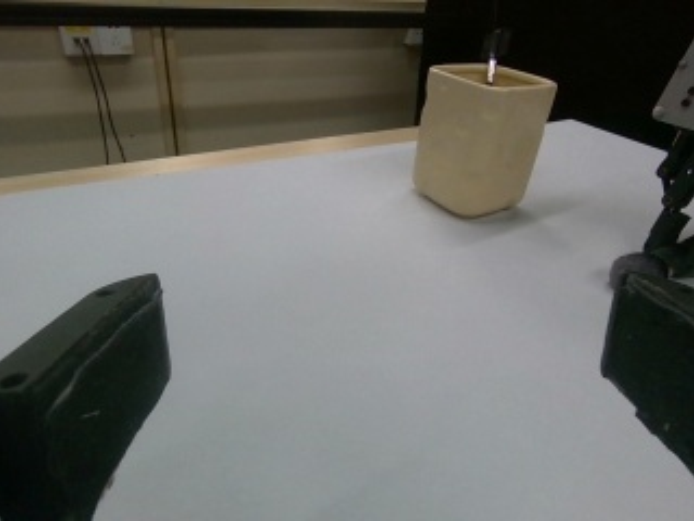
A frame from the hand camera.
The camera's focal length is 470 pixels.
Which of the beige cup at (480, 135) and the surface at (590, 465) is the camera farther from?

The beige cup at (480, 135).

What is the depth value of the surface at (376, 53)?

173.0 cm.

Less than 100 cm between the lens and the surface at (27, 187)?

Yes.

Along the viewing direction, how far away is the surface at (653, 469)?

20.8 cm.

